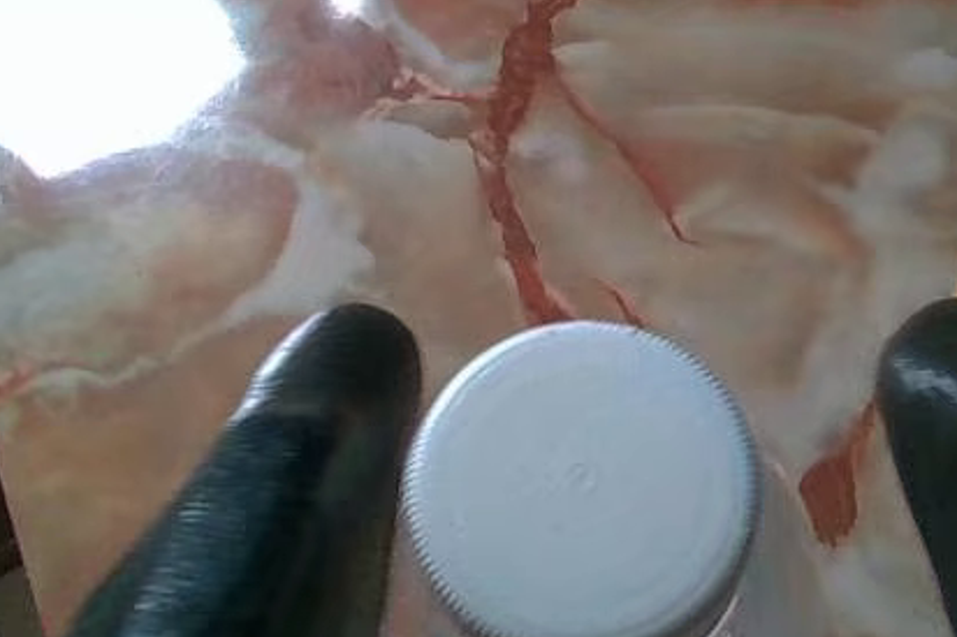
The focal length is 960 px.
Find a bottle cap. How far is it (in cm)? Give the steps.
Pixel: (582, 476)
Edge pixels: (425, 419), (736, 574)
Span in pixels = √((736 − 425)² + (574 − 419)²) = 347 px
Physical span ≈ 3.1 cm
Distance = focal length × physical span ÷ span in pixels = 960 × 3.1 ÷ 347 = 8.6 cm
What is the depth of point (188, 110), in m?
0.279
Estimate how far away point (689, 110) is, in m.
0.266
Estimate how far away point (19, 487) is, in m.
0.223
